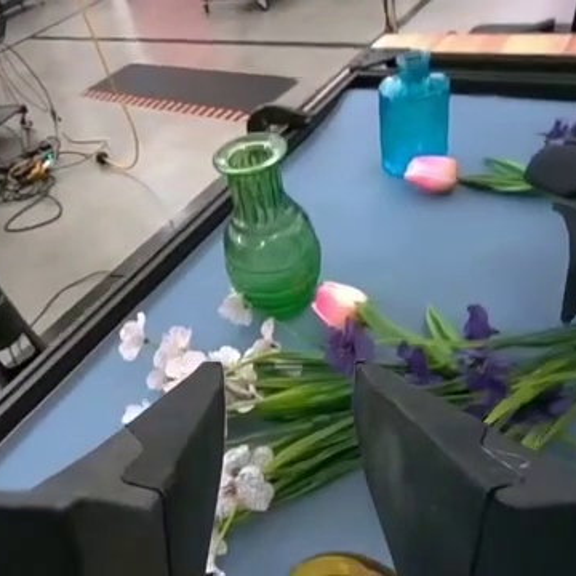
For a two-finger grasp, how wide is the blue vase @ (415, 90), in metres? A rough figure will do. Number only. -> 0.06
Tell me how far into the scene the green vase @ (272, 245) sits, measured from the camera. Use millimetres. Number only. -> 364
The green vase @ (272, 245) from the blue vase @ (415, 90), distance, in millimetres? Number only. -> 222
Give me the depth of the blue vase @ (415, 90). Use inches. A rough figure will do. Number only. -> 18
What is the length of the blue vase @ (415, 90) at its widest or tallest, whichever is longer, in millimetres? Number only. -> 91
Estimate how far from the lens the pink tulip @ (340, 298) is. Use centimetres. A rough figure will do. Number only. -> 37
